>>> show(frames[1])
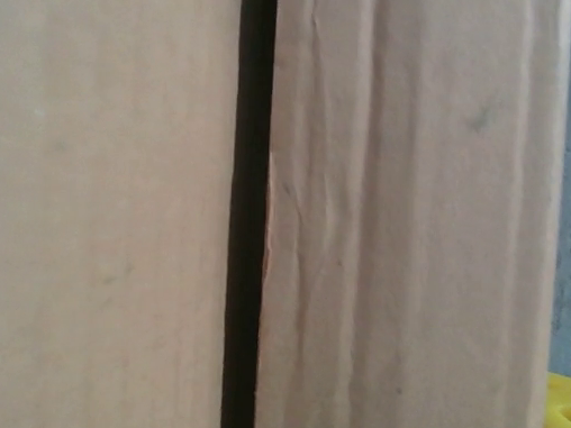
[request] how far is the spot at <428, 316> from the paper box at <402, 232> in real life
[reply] 1.1 cm
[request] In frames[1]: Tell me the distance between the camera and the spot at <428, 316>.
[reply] 5.5 cm
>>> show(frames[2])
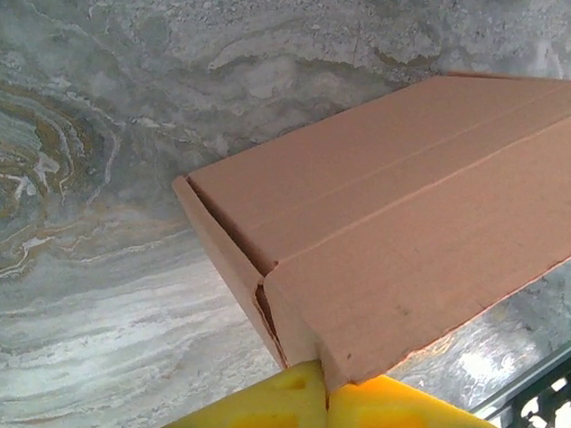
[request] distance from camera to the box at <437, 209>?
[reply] 11.0 cm
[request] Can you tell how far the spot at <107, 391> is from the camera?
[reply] 21.6 cm
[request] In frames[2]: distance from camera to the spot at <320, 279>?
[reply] 9.8 cm
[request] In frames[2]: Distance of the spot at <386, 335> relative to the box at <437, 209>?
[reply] 4.1 cm
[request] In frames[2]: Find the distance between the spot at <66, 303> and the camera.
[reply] 19.7 cm
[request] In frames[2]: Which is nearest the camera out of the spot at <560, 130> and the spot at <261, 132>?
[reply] the spot at <560, 130>
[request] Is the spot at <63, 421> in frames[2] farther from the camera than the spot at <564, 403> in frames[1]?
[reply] yes
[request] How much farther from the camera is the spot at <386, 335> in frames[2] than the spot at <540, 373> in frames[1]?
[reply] 3.2 cm
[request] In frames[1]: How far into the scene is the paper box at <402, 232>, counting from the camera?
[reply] 5.5 cm
